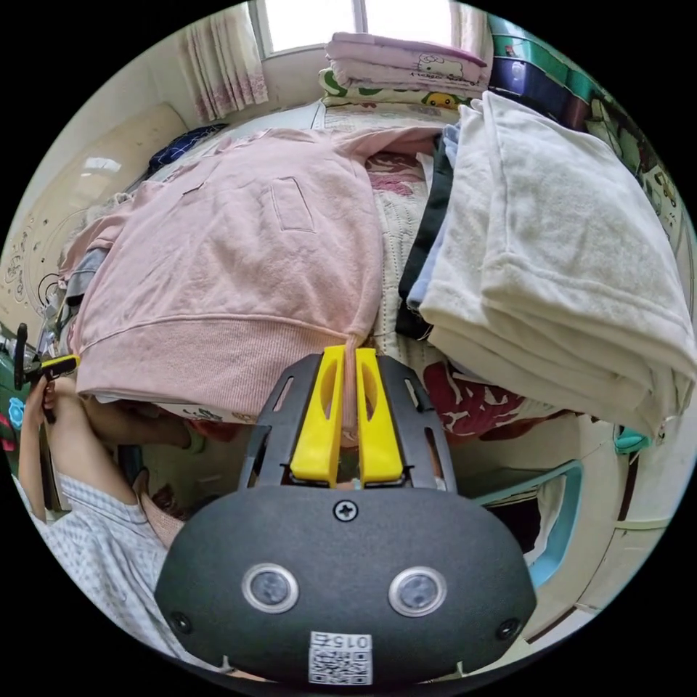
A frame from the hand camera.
Query: How far off is the spot at (430, 252) from whoever took this picture? Measure in m.
Result: approximately 0.246m
Query: How far apart are the spot at (229, 282) and the spot at (368, 337) in real space, point to point? Measure in m.
Result: approximately 0.232m
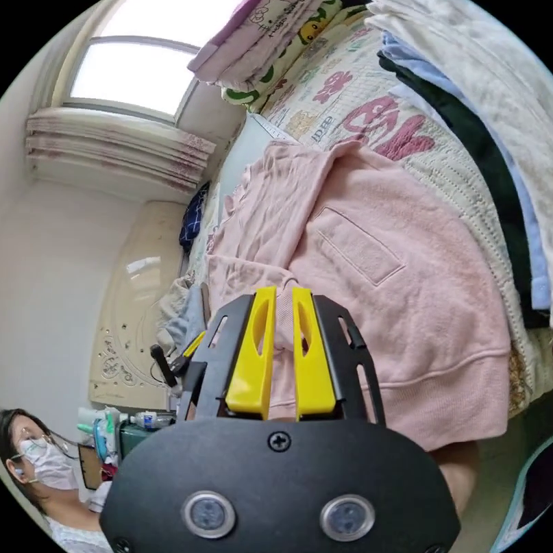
Query: How far off is the spot at (403, 227) from whoever took this picture? Measure in m.
Result: approximately 0.276m
Query: How far apart are the spot at (313, 269) and the spot at (123, 316) in real space, point to point? Measure in m.
Result: approximately 2.348m
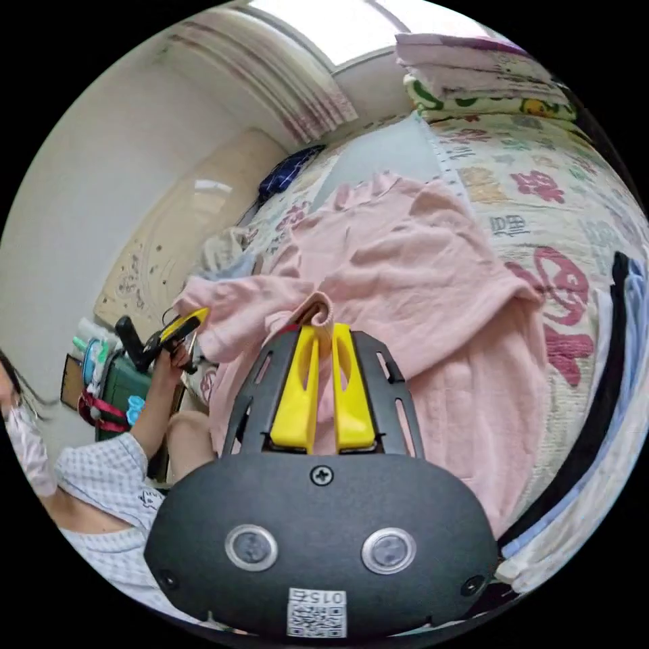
Query: How far off is the spot at (453, 187) from whoever took this picture? Measure in m.
Result: approximately 0.446m
Query: How far apart are the spot at (453, 187) and the spot at (481, 286) in real space, point to point? Measure in m.
Result: approximately 0.438m
